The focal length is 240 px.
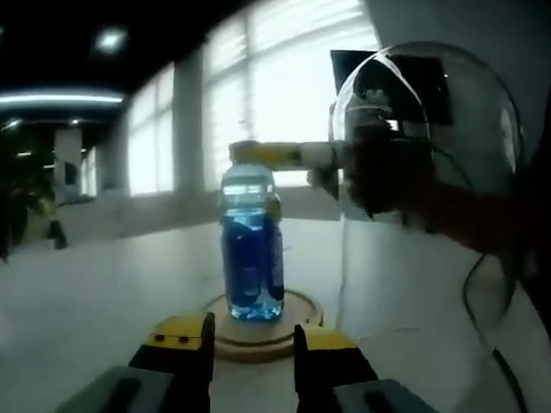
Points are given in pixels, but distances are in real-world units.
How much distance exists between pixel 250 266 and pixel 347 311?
0.155 metres

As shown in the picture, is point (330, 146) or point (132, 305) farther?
point (132, 305)

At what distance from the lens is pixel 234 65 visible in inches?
79.72

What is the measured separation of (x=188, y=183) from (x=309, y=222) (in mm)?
1809

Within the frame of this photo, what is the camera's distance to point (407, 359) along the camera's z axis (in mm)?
178

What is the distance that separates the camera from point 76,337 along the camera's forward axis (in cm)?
19.4

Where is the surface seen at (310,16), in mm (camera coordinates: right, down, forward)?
(315, -1563, 1504)

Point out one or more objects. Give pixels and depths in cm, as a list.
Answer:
- smooth pale table (97, 314): 26.2 cm

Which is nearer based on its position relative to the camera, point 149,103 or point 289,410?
point 289,410

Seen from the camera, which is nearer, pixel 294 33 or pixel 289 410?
pixel 289 410

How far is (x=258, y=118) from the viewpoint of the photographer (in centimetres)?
190.3

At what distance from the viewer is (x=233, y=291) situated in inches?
10.41

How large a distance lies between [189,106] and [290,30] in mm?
1425

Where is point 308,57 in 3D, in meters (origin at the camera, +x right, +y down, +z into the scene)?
(0.266, -1.143, 1.577)

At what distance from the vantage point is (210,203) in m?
2.277

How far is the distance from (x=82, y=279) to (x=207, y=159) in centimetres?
201.5

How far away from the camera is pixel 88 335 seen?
0.206 meters

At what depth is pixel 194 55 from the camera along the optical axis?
2.386 meters
